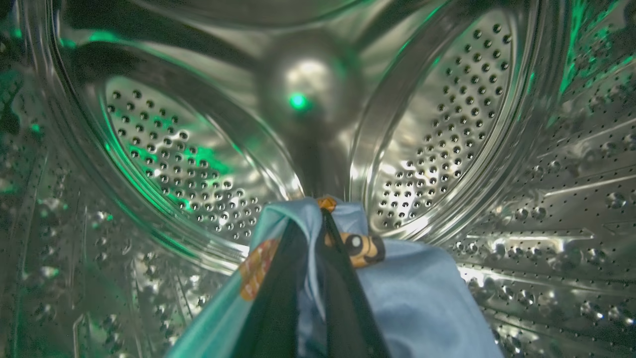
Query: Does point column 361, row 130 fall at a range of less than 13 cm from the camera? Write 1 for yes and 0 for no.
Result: 0
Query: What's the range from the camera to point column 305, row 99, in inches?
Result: Close to 10.4 in.
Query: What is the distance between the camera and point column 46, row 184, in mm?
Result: It's about 226 mm away.
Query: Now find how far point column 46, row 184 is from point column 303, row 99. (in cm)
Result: Straight line: 26.8 cm.
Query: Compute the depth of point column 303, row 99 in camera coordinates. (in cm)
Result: Maybe 26.5 cm.
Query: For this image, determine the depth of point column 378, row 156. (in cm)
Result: Roughly 30.2 cm from the viewpoint.
